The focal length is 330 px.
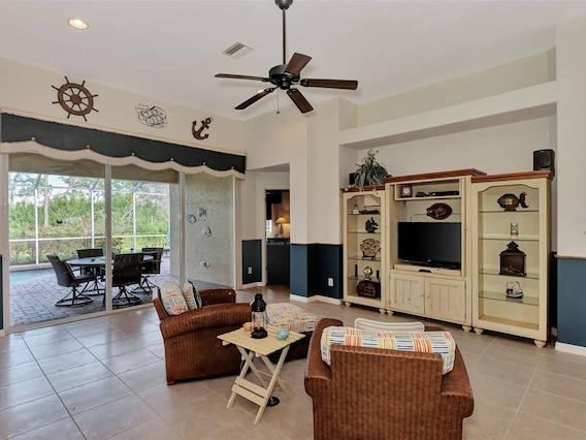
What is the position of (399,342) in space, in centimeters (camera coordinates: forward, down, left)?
(184, 67, -58)

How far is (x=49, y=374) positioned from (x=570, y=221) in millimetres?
5452

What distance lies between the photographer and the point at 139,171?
18.2 feet

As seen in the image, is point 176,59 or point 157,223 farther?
point 157,223

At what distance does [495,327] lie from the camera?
164 inches

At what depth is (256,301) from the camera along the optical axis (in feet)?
8.96

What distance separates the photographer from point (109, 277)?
5.08 m

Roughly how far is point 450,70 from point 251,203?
14.0 feet

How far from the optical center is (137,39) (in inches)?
147

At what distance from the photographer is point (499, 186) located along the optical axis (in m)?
4.21

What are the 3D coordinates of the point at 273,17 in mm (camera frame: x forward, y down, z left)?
(3350, -2039, 195)

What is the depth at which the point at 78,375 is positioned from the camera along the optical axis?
10.0ft

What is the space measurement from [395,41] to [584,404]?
3849 mm

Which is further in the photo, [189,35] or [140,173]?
[140,173]

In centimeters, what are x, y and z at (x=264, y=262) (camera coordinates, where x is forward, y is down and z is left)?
(724, 93, 62)

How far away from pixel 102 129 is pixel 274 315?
3854 mm

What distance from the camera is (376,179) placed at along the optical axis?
5279 mm

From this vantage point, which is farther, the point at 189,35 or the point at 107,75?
the point at 107,75

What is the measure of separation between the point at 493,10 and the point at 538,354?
140 inches

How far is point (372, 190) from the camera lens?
5238mm

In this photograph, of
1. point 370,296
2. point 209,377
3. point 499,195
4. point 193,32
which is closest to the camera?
point 209,377

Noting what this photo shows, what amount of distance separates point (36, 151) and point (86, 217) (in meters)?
1.10

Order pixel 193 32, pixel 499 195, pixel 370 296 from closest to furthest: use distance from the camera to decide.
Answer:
pixel 193 32, pixel 499 195, pixel 370 296
